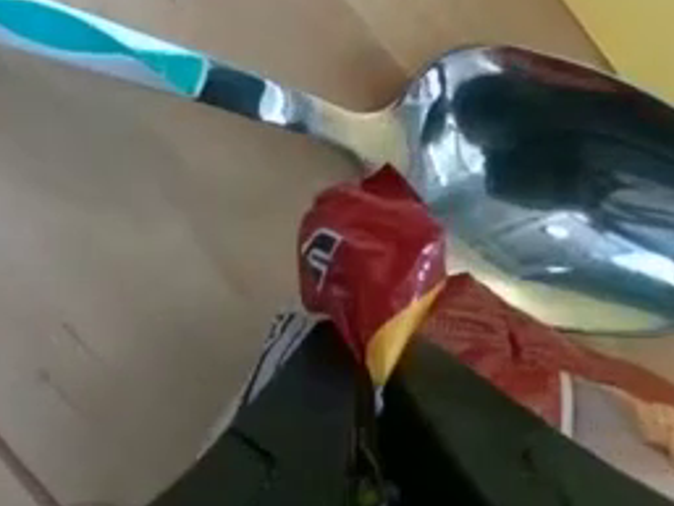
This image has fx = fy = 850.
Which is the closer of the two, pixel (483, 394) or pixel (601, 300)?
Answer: Pixel (483, 394)
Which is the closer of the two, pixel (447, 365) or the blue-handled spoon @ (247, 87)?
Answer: Pixel (447, 365)
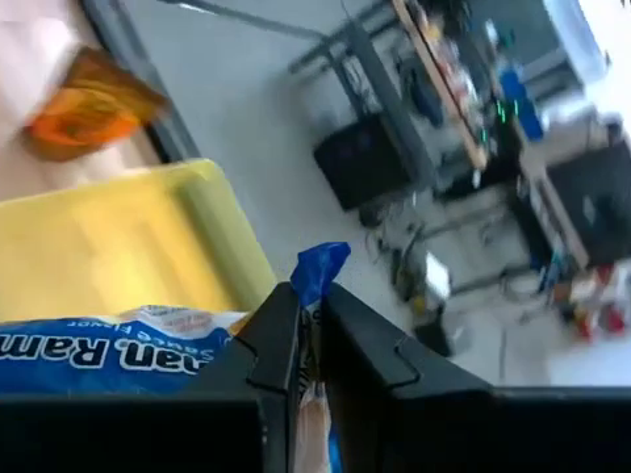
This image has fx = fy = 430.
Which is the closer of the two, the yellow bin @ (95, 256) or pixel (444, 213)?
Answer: The yellow bin @ (95, 256)
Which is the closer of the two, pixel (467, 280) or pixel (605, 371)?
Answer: Pixel (467, 280)
